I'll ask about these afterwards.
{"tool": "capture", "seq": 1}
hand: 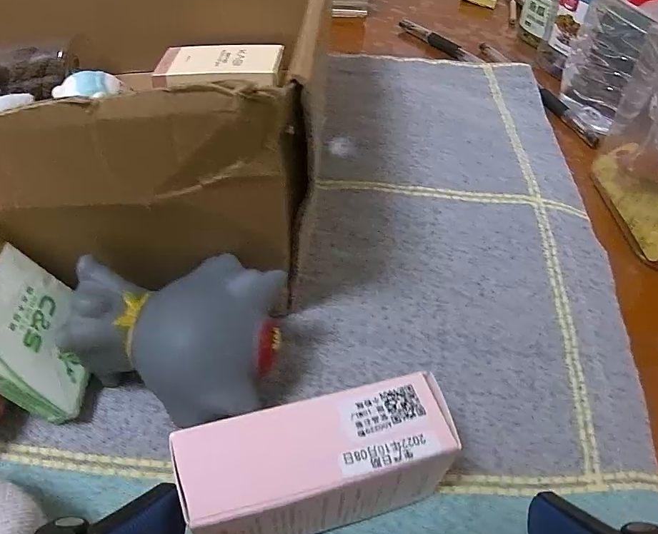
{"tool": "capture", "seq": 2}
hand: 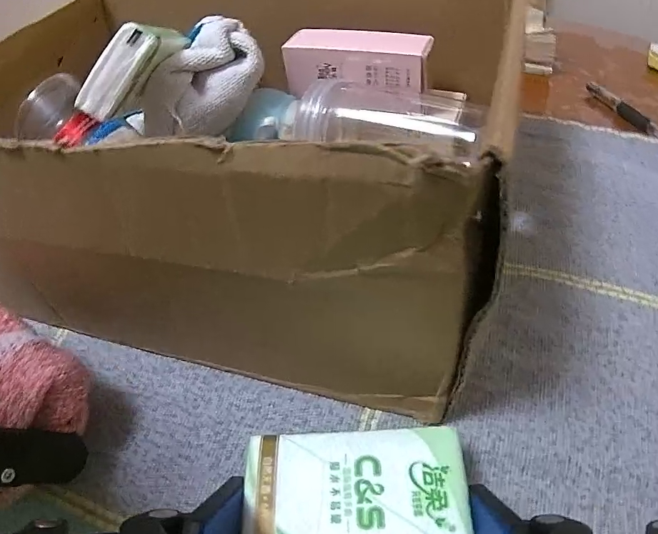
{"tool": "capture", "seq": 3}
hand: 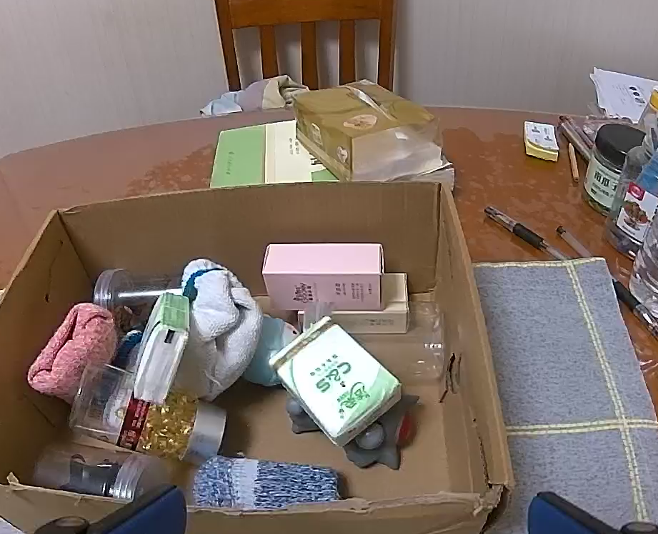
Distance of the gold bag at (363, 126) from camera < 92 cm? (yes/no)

yes

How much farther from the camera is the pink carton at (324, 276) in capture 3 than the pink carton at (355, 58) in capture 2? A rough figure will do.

8 cm

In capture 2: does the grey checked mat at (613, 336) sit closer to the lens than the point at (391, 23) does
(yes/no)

yes

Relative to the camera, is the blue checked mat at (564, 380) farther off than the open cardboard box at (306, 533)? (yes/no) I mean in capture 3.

yes

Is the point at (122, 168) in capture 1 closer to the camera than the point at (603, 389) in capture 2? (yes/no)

yes

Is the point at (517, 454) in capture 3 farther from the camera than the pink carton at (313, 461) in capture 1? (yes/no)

yes

